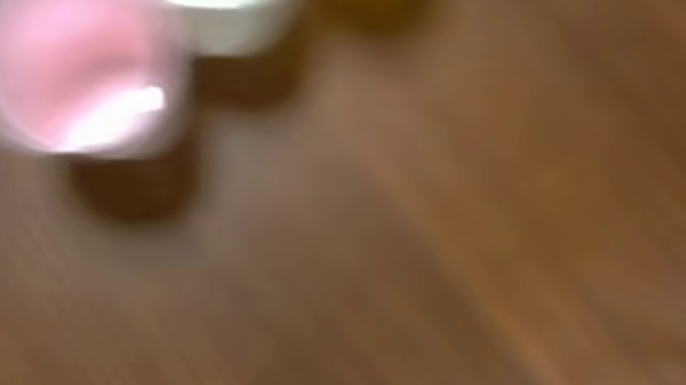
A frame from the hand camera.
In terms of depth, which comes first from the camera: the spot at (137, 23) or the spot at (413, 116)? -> The spot at (137, 23)
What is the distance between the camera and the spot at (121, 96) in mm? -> 342 mm
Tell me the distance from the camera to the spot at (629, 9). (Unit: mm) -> 382 mm
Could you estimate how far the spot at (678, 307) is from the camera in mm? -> 357 mm
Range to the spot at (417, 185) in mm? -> 351 mm
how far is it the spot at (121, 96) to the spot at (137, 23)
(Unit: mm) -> 46 mm
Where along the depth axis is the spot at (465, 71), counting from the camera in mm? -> 364 mm
